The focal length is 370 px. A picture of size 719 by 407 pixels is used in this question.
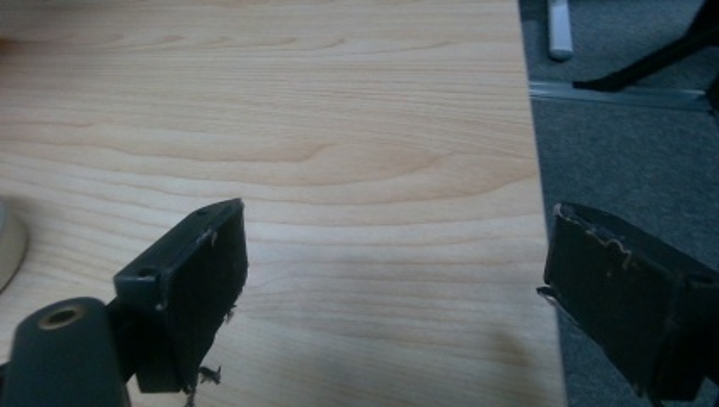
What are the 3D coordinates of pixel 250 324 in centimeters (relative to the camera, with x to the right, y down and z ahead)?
(-3.8, 4.2, 13.0)

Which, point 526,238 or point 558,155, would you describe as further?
point 558,155

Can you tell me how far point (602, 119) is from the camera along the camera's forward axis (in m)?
0.917

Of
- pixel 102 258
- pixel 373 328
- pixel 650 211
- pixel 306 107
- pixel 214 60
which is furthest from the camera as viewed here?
pixel 650 211

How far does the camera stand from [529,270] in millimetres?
135

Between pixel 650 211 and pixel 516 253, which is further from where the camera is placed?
pixel 650 211

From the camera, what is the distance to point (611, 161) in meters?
0.837

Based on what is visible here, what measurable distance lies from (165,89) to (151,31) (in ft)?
0.297

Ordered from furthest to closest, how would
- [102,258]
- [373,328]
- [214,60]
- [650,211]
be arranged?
[650,211]
[214,60]
[102,258]
[373,328]

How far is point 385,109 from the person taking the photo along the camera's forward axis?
19.9cm

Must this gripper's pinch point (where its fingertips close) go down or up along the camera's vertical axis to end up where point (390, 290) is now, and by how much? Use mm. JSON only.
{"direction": "down", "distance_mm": 23}

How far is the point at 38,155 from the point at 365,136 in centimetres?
17.9

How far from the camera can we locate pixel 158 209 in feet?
0.549

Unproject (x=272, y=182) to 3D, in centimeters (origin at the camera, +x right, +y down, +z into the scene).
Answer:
(-4.0, -1.0, 17.3)

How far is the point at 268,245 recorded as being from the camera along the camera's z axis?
5.92 inches

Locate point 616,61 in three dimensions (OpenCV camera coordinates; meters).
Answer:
(0.696, -0.385, 0.983)

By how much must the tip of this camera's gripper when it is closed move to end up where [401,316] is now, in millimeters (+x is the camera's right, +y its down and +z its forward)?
(6, 31, 15)

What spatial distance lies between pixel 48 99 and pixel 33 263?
0.451 feet

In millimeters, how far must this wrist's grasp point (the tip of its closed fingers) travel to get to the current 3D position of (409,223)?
41

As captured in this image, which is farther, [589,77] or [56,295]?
[589,77]

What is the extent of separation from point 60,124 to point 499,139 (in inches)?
9.76

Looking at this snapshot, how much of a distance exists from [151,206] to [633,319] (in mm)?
179

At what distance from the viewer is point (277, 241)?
15.1cm

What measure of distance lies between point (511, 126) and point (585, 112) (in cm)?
92.9

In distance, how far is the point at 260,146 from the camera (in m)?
0.189

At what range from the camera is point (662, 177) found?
79.7 centimetres

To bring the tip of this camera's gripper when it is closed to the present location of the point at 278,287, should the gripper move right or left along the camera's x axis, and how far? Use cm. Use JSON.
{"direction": "left", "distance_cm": 3.9}
